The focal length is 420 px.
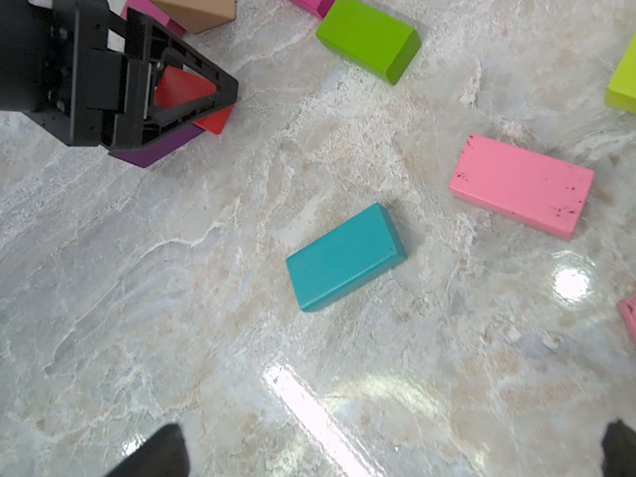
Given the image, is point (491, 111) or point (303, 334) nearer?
point (491, 111)

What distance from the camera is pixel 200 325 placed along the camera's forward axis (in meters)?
0.28

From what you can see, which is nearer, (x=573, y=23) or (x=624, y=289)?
(x=624, y=289)

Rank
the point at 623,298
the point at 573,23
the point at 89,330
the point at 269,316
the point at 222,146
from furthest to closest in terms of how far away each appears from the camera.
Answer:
1. the point at 89,330
2. the point at 222,146
3. the point at 269,316
4. the point at 573,23
5. the point at 623,298

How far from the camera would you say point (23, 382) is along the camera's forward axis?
35.6 centimetres

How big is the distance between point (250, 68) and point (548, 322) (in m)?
0.24

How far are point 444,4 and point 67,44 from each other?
194 mm

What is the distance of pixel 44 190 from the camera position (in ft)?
1.29

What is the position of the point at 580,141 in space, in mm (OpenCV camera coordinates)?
(126, -43, 182)

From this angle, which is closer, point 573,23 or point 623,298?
point 623,298

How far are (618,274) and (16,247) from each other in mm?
431

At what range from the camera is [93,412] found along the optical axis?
0.32 meters

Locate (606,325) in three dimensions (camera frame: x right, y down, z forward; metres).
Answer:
(0.124, 0.036, 0.166)

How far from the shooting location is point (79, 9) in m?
0.21

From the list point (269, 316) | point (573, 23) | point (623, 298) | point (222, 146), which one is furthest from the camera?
point (222, 146)

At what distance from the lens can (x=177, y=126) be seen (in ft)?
0.87

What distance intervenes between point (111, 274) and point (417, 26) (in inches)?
10.17

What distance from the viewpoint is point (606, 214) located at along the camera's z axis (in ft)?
0.56

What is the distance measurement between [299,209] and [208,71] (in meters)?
0.10

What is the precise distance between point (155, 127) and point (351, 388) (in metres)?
0.17

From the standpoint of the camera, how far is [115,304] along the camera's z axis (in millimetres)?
324

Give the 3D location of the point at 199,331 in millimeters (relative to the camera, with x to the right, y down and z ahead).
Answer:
(-68, 51, 282)

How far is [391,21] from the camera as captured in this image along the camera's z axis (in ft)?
0.76
